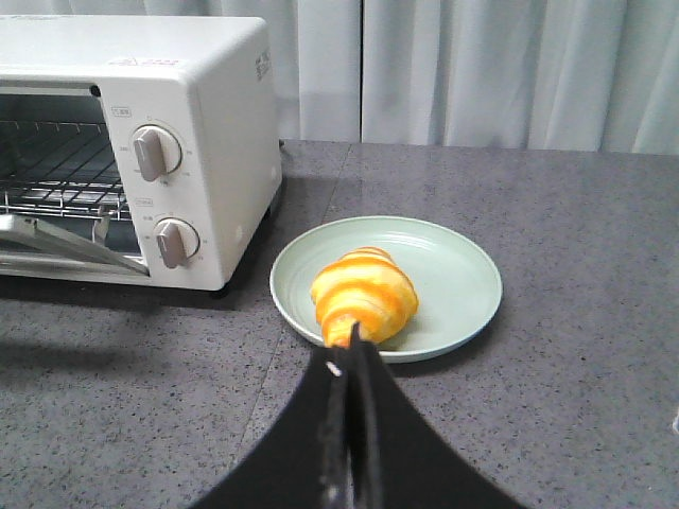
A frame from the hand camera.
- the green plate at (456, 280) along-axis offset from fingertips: 331 millimeters
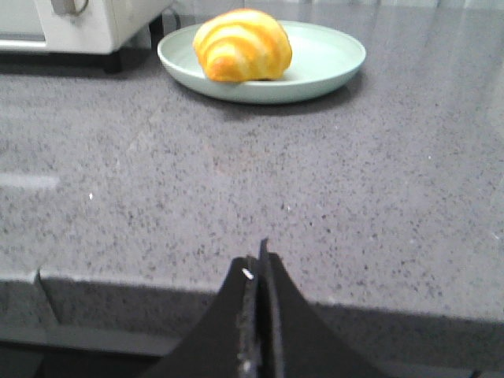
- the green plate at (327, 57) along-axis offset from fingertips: 327 millimeters
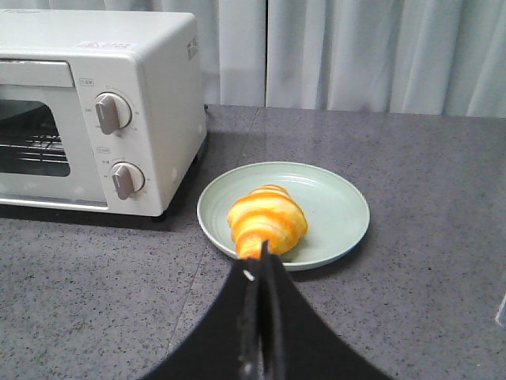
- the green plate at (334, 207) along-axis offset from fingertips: 336 millimeters
